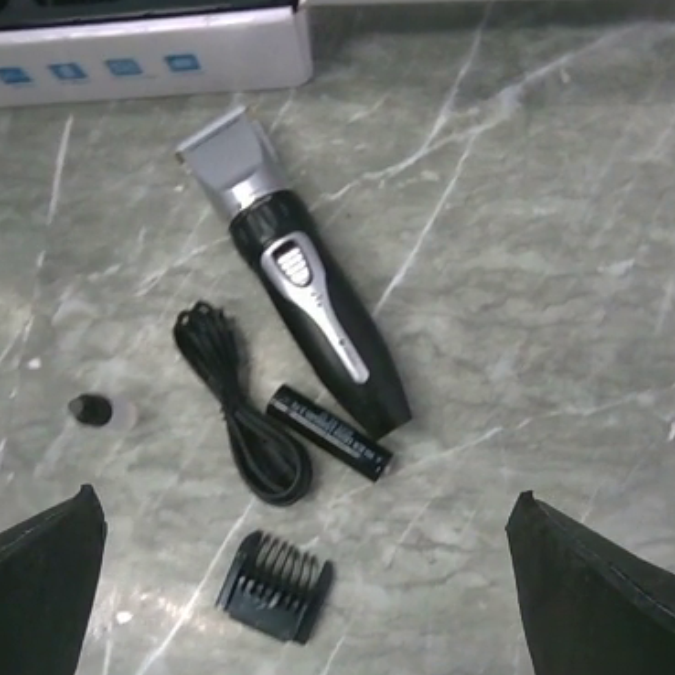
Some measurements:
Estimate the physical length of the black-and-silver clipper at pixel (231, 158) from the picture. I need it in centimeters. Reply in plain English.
17.4 cm.
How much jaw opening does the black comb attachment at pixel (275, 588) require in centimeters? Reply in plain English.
Roughly 4.8 cm.
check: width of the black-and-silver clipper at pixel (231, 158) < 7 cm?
yes
